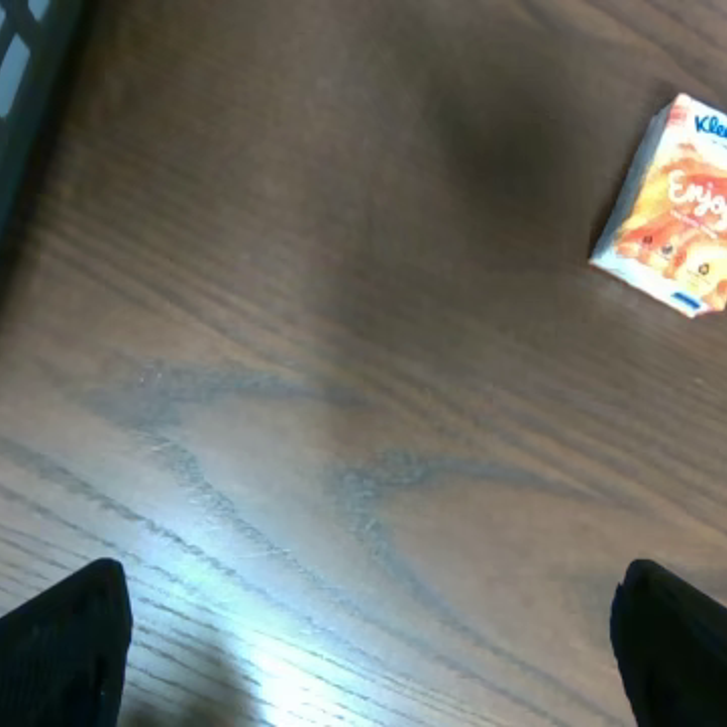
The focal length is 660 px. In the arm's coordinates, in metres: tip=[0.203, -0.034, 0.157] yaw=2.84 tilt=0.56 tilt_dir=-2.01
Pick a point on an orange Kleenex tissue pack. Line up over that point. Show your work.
Orange Kleenex tissue pack: at (679, 233)
Going straight down, the gripper lands at: (328, 489)
Gap right in the picture ≈ 0.130 m
Gap up in the picture ≈ 0.099 m
Picture right, in the arm's axes = (cos(yaw), sin(yaw)) = (cos(2.84), sin(2.84)) = (-0.955, 0.297)
Picture up, in the arm's axes = (-sin(yaw), cos(yaw)) = (-0.297, -0.955)
Move = gap right · picture right + gap up · picture up = 0.130 · (-0.955, 0.297) + 0.099 · (-0.297, -0.955) = (-0.154, -0.056) m
Goal = tip + move = (0.203, -0.034) + (-0.154, -0.056) = (0.049, -0.090) m
Distance to move = √((-0.154)² + (-0.056)²) = 0.164 m
Lined up already (within 0.02 m)? 0.164 ≥ 0.02, so no
